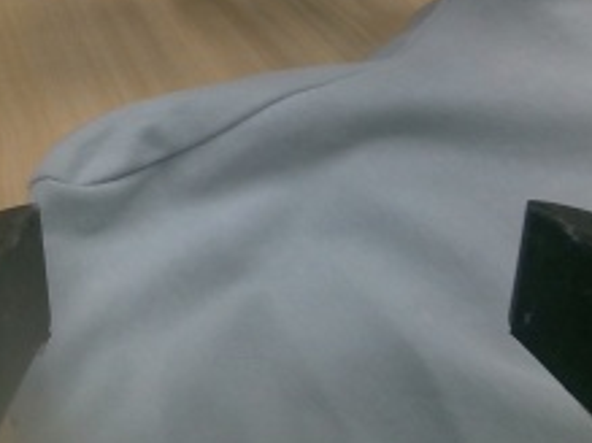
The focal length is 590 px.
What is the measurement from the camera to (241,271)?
0.535 ft

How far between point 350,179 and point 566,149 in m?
0.07

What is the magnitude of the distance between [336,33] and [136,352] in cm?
14.6

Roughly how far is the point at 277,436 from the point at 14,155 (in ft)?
0.42

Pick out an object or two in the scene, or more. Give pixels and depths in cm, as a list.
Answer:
- cloth [409, 225]: 17.2 cm

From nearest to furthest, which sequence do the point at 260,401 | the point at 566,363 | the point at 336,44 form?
1. the point at 566,363
2. the point at 260,401
3. the point at 336,44

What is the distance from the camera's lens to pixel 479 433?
5.50 inches

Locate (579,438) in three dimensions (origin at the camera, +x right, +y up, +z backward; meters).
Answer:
(0.062, -0.048, -0.139)

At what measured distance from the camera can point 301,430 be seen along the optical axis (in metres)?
0.14

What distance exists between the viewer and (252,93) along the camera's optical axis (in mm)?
164

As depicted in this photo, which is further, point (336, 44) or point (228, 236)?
point (336, 44)

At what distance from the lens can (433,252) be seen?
0.548ft

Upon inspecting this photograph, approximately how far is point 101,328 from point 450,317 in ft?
0.29

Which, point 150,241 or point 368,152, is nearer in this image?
point 150,241

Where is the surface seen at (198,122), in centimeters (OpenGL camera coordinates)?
(-2.7, 2.7, -15.9)

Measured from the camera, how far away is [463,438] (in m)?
0.14

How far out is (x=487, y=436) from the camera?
13.9 centimetres

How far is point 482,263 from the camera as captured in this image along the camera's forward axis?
0.542 ft
